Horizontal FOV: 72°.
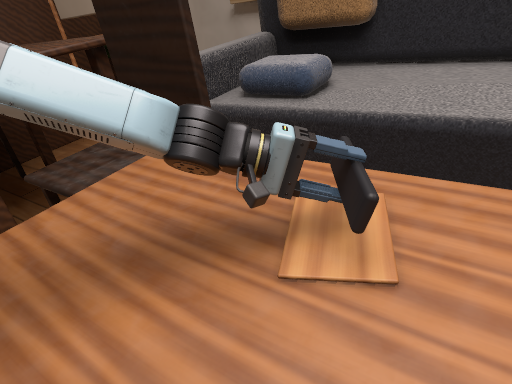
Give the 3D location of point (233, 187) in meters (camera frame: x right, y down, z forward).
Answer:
(-0.048, -0.010, 0.744)

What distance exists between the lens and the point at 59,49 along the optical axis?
1199 millimetres

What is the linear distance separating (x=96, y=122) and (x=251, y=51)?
1.772m

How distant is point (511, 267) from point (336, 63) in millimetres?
1906

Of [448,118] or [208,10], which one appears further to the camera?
[208,10]

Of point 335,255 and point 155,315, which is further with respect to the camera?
point 335,255

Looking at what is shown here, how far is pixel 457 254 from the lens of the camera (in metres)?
0.483

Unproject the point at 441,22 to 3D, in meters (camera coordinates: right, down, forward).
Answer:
(0.884, -0.808, 1.669)

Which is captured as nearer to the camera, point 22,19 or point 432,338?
point 432,338

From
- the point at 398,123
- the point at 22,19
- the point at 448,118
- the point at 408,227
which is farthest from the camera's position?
the point at 22,19

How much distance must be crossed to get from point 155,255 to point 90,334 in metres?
0.156

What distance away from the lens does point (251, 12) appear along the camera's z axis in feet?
11.187

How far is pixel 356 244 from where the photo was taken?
1.702ft

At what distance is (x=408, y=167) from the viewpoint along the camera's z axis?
51.30 inches

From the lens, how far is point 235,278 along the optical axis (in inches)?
19.93

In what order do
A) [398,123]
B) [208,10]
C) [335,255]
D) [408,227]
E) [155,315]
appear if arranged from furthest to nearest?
1. [208,10]
2. [398,123]
3. [408,227]
4. [335,255]
5. [155,315]

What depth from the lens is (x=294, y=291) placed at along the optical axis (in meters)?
0.468

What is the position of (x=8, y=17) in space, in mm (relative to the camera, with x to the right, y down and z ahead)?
(-1642, -1158, 2323)

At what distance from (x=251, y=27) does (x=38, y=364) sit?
11.757ft

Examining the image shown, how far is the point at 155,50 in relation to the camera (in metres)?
1.079

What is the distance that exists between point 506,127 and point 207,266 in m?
1.050

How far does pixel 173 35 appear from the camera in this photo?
1.008m

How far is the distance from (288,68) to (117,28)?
29.05 inches
